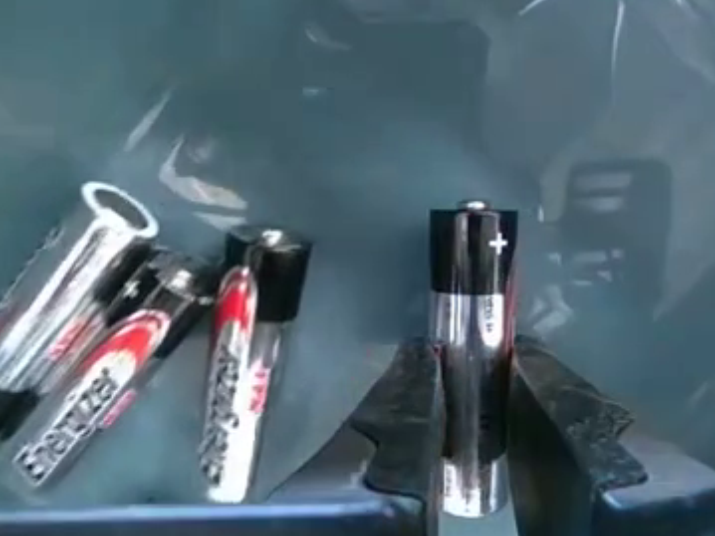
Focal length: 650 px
measured depth of point (359, 166): 115 mm
Euclidean distance point (638, 148) to point (640, 76): 12 mm
point (112, 411) observed depth: 123 mm
depth reading for point (536, 12): 106 mm
point (676, 216) / point (112, 411) distance: 110 mm
which farther point (132, 493) or point (638, 148): point (132, 493)
point (676, 216) depth: 114 mm
